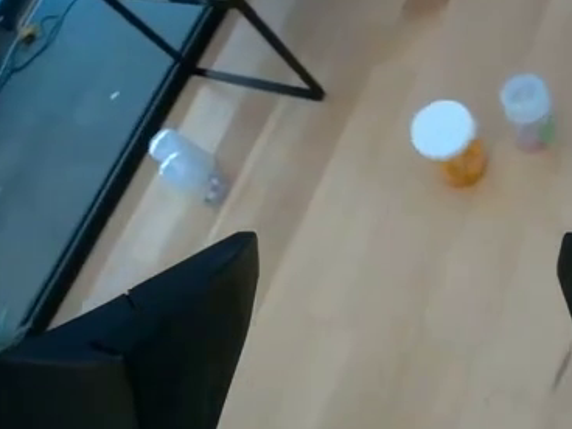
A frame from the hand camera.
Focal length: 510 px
Along the image's horizontal axis, which side of the jaws does the white bottle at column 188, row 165 fall on? Answer: Left.
As the image shows it, is the white bottle left or right of the white cap at column 443, row 125? Answer: Left.
